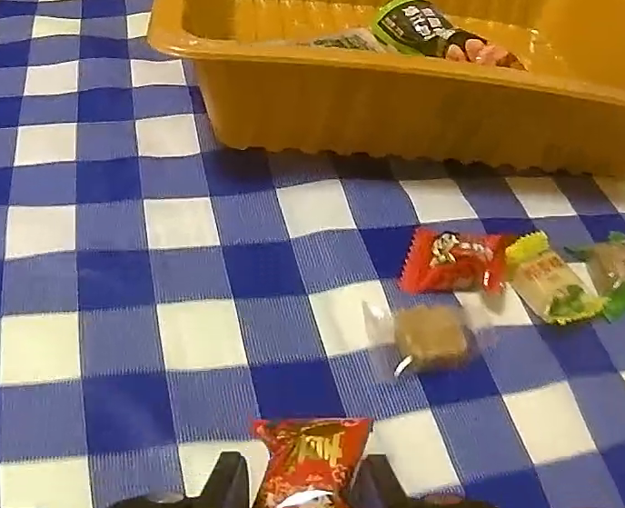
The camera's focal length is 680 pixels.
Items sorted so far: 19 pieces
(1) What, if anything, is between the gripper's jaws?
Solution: A shiny red wrapped packet
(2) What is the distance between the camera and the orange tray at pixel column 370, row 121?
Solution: Estimated at 27.9 centimetres.
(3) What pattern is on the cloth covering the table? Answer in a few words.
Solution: Blue and white checks
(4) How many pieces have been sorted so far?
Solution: So far, 19 pieces have been sorted.
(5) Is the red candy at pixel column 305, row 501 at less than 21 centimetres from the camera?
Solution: Yes
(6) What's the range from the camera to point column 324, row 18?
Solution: 39.5 centimetres from the camera.
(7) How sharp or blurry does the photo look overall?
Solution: Slightly soft and blurry
